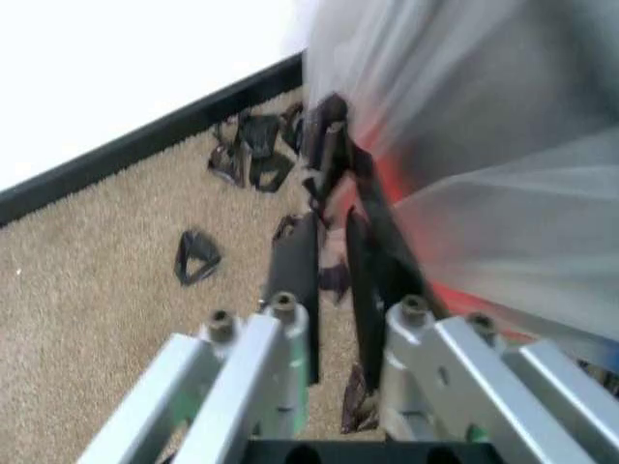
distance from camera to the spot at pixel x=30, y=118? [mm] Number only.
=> 365
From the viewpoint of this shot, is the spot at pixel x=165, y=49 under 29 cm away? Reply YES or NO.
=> NO
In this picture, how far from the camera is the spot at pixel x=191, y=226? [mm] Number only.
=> 467
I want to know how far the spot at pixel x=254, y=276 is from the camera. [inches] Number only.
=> 17.6
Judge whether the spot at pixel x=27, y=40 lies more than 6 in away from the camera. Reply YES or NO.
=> YES
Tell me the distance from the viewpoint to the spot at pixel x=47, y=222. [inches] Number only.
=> 18.1
